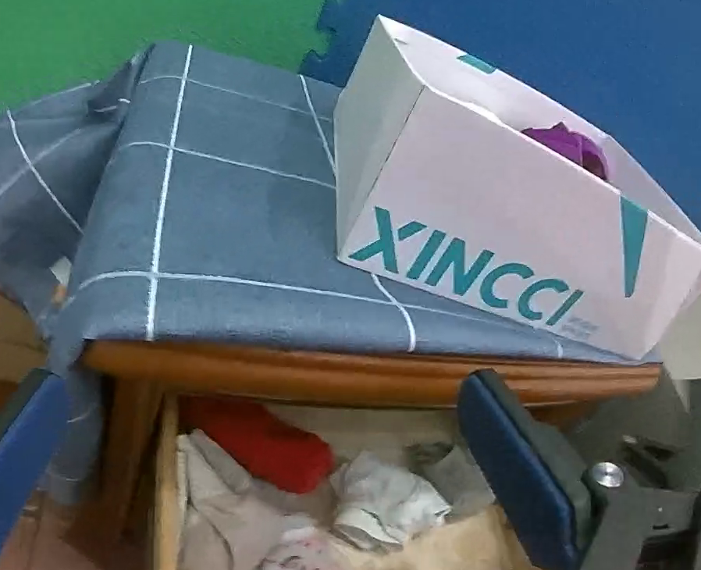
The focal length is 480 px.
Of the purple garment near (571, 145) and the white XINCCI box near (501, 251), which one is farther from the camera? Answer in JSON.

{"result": "purple garment"}

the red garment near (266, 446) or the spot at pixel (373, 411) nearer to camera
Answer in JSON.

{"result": "red garment near (266, 446)"}

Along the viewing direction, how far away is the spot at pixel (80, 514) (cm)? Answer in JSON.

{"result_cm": 49.3}

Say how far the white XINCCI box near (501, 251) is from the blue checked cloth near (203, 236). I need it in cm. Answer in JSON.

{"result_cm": 17.1}

